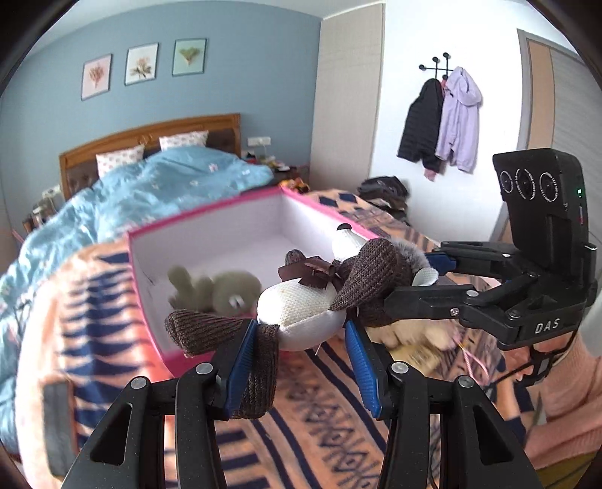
Depth reading at the point at (x=165, y=196)?
=> 101cm
Estimate the distance from the camera to the point at (x=348, y=424).
=> 20cm
Which one is farther, camera-wise: the point at (x=446, y=148) or the point at (x=430, y=180)?
=> The point at (x=430, y=180)
